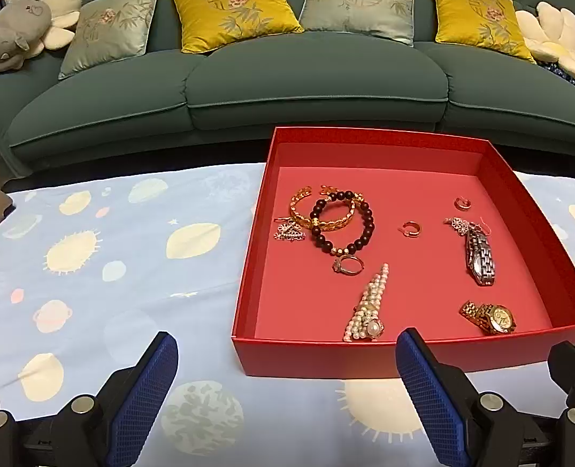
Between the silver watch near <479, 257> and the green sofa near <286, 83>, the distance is 68.1 cm.
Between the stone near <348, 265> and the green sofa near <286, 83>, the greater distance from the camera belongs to the green sofa.
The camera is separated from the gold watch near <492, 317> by 19.2 cm.
